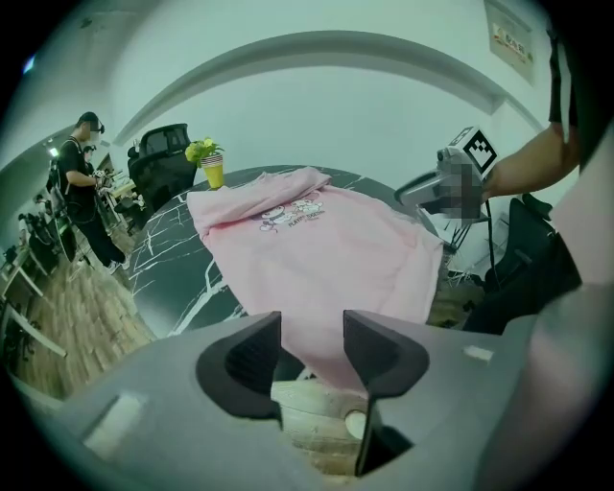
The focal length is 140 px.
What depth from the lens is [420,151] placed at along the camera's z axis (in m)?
0.677

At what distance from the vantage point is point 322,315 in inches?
5.25

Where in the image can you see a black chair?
[169, 162]

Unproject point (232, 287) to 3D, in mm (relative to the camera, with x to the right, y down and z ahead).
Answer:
(-88, 52, 150)

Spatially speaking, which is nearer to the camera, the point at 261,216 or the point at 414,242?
the point at 414,242

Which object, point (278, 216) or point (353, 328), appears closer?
point (353, 328)

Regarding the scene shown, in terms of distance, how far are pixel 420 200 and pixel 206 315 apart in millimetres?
348

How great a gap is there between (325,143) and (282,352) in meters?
1.021

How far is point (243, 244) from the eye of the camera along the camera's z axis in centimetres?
20.6

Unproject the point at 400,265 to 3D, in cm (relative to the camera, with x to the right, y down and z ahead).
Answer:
(12.6, 3.2, 18.1)

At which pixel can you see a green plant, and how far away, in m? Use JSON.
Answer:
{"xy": [211, 169], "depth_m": 0.380}

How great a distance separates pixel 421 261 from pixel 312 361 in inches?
7.65

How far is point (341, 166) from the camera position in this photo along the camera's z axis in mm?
881

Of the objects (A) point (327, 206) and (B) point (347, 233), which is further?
(A) point (327, 206)

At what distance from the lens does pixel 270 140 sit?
880 mm

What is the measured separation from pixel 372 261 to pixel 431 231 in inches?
8.82

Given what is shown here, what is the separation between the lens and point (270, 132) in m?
0.843

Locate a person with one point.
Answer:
[82, 182]

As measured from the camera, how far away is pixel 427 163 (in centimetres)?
70.2

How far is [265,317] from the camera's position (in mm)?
83
